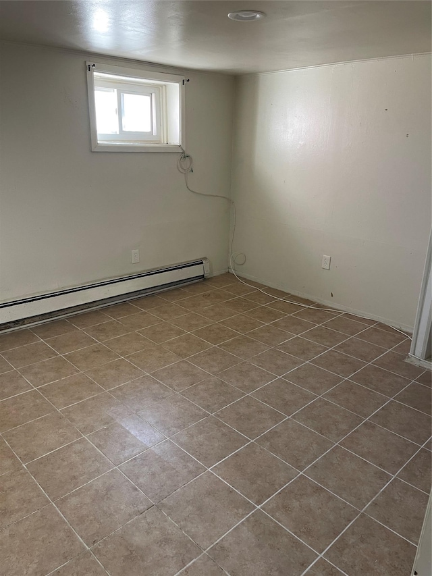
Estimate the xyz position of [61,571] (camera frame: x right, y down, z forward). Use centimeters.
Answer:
(-51, 94, 142)

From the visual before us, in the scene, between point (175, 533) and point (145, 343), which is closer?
point (175, 533)

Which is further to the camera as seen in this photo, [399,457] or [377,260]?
[377,260]

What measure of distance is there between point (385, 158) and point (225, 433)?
2339 mm

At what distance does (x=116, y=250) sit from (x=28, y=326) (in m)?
0.95

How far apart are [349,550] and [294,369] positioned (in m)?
1.28

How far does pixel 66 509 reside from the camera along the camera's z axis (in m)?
1.66

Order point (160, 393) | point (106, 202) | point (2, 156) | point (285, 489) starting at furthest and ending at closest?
point (106, 202) → point (2, 156) → point (160, 393) → point (285, 489)

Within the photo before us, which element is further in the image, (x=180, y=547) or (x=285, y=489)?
(x=285, y=489)

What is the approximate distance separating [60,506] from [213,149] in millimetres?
3366

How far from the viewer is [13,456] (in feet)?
6.33

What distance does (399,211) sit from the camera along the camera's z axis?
126 inches

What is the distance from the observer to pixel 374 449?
2.04 meters

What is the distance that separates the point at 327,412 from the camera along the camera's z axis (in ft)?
7.55

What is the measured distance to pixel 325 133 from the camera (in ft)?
11.6

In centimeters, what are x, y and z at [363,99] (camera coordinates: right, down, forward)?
(111, -142, 324)

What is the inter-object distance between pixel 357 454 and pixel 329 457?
0.14 metres

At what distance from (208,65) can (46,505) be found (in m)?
3.23

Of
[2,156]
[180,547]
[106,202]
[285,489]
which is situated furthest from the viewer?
[106,202]

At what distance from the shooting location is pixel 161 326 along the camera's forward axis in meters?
3.32

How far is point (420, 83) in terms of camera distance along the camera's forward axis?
9.57ft

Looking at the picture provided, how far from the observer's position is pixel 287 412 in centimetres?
229

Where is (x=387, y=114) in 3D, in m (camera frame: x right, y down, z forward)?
(1.25, -1.26, 3.13)
